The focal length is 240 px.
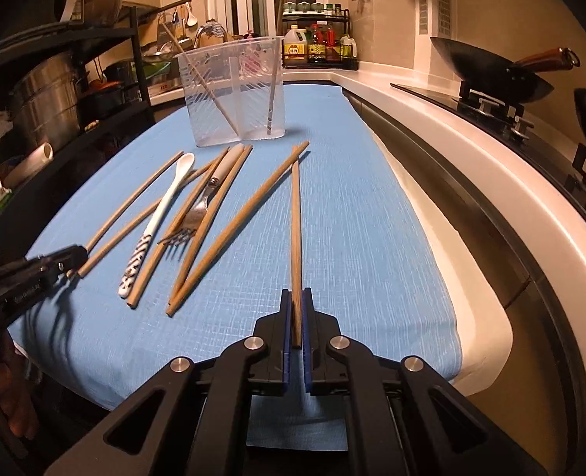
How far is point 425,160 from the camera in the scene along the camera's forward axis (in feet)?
0.990

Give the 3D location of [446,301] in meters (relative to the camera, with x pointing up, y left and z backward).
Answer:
(-0.039, -0.095, -0.122)

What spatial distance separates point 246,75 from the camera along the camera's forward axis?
10.63 inches

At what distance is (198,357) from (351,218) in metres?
0.148

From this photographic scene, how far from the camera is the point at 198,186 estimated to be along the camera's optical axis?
228mm

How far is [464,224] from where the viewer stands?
0.639ft

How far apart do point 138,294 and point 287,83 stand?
0.985m

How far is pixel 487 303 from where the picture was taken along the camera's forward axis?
119mm

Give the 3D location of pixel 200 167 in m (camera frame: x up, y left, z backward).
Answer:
(0.089, 0.117, -0.277)

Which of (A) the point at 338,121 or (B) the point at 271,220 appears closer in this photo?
(B) the point at 271,220

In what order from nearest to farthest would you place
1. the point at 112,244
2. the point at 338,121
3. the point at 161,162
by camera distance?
1. the point at 112,244
2. the point at 161,162
3. the point at 338,121

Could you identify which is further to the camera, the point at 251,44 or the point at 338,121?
the point at 338,121

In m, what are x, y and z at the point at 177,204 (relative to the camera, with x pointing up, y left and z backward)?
(0.034, 0.115, -0.218)

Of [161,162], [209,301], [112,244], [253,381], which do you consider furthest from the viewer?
[161,162]

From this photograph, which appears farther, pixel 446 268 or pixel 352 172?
pixel 352 172

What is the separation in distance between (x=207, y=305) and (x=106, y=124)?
0.845 meters

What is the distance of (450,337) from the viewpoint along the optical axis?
104 millimetres

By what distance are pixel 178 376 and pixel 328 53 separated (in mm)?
1495

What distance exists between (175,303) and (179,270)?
30mm

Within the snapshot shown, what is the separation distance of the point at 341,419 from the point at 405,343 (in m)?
0.052

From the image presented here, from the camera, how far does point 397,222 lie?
17.9 cm

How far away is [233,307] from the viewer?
0.133m

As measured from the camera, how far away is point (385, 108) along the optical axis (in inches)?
15.09
